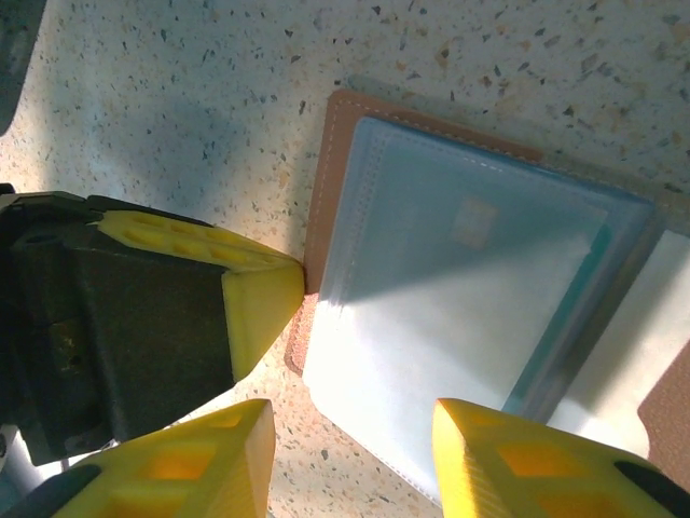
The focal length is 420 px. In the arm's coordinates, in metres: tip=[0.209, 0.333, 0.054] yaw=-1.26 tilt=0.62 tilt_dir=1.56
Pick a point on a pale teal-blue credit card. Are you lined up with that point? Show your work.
Pale teal-blue credit card: pixel (431, 323)
Going straight down, the gripper lands at: (413, 363)
Error right in the picture ≈ 0.005 m
Error up in the picture ≈ 0.013 m
Picture right, in the arm's axes = (cos(yaw), sin(yaw)) = (cos(-1.26), sin(-1.26)) = (0.306, -0.952)
Picture up, in the arm's axes = (-sin(yaw), cos(yaw)) = (0.952, 0.306)
Move = error right * picture right + error up * picture up = 0.005 * (0.306, -0.952) + 0.013 * (0.952, 0.306) = (0.014, -0.001) m
Target = tip + move = (0.209, 0.333) + (0.014, -0.001) = (0.223, 0.332) m
Distance to move = sqrt(0.014^2 + (-0.001)^2) = 0.014 m
Lined up (within 0.02 m)? 0.014 < 0.02, so yes
